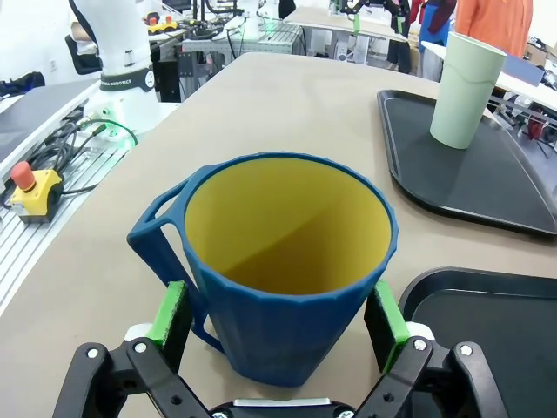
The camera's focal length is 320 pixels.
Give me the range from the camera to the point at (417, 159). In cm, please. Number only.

36.6

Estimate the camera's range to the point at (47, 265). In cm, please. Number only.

22.1

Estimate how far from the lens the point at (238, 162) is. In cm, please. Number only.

13.3

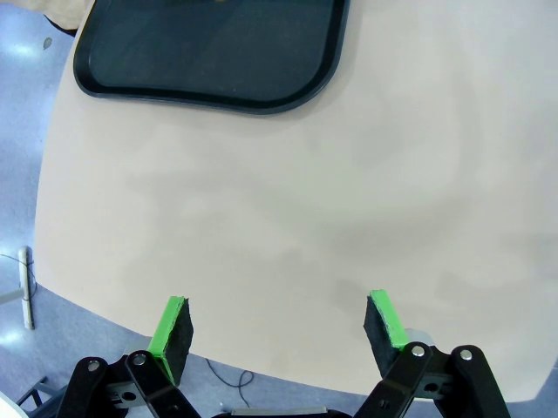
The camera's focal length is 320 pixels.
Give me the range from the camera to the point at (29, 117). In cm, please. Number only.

123.5

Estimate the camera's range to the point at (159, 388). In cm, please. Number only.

7.7

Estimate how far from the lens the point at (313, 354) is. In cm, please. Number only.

24.2

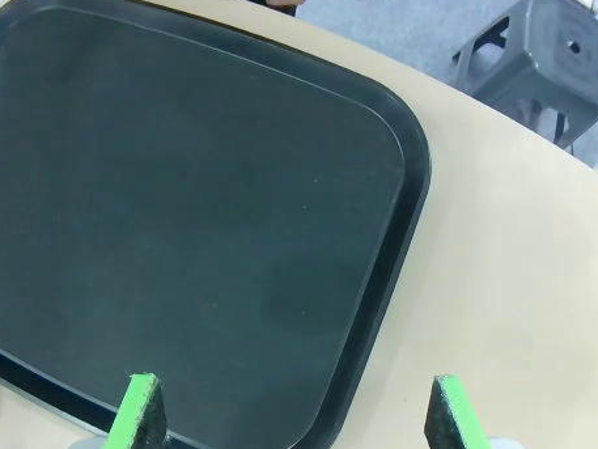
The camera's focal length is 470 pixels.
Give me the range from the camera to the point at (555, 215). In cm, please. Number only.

31.5

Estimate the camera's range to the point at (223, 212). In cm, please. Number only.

28.7

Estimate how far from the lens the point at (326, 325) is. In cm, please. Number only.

28.1

